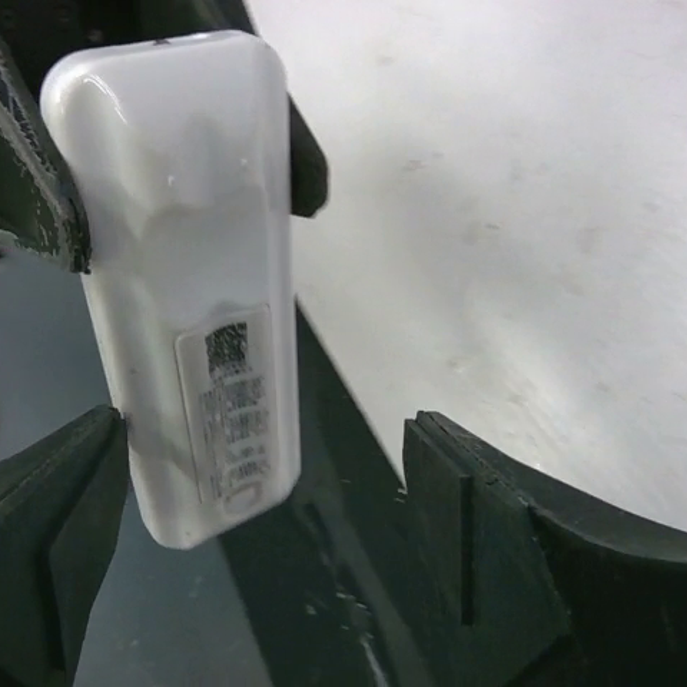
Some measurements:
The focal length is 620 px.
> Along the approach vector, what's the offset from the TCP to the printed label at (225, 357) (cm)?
0.8
